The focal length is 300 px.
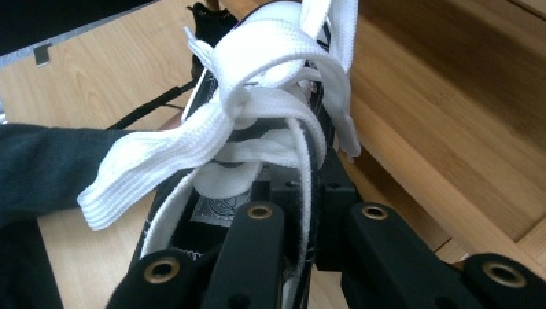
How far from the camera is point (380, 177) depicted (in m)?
0.384

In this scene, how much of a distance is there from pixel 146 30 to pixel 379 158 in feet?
1.692

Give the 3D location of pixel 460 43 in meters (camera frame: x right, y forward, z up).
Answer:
(0.154, 0.244, 0.091)

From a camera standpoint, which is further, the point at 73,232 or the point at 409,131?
the point at 73,232

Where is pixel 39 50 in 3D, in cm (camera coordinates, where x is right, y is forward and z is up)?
(-42.1, 52.6, 18.8)

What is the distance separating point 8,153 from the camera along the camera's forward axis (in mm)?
299

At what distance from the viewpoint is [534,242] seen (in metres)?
0.160

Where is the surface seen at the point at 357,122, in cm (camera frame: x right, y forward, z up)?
(5.7, 20.3, 2.1)

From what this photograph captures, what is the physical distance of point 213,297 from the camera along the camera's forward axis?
0.050m

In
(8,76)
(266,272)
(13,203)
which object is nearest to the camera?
(266,272)

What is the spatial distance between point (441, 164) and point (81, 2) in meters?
1.189

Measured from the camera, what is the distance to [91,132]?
1.073ft

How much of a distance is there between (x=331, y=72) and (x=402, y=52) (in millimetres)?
180

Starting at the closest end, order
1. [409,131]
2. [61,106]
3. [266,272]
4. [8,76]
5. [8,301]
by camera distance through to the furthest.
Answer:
1. [266,272]
2. [409,131]
3. [8,301]
4. [61,106]
5. [8,76]

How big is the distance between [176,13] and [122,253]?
444 millimetres

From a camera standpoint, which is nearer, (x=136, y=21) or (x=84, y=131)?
(x=84, y=131)

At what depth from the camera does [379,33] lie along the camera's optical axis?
253 millimetres

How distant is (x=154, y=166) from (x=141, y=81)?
1.462 feet

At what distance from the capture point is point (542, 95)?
21.5 cm

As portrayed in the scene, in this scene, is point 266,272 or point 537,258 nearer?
point 266,272

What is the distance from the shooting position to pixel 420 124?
0.676ft

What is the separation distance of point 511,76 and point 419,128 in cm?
9.2

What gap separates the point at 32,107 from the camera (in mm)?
461
